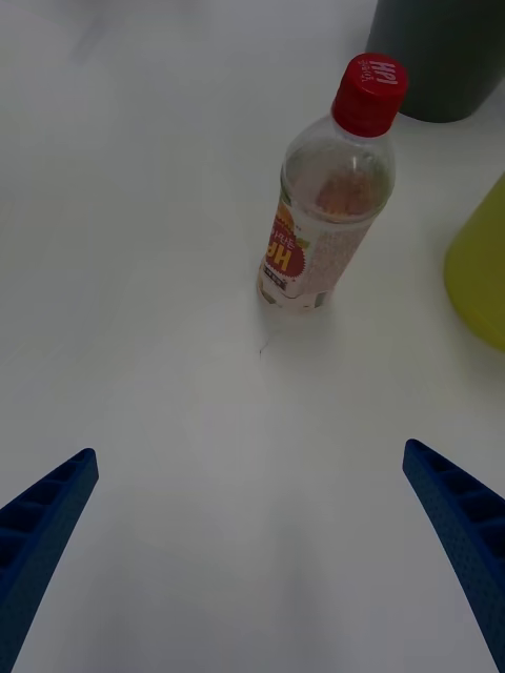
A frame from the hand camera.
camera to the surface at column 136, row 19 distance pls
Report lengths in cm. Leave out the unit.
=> 48.1
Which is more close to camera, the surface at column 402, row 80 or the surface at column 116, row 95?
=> surface at column 402, row 80
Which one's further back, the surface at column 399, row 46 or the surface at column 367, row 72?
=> surface at column 399, row 46
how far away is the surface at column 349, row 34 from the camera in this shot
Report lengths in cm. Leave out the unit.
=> 52.4
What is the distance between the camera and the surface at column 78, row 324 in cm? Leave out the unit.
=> 33.6
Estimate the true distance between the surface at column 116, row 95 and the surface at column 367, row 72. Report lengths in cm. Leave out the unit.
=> 34.4
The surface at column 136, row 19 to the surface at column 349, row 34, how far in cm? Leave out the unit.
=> 26.6
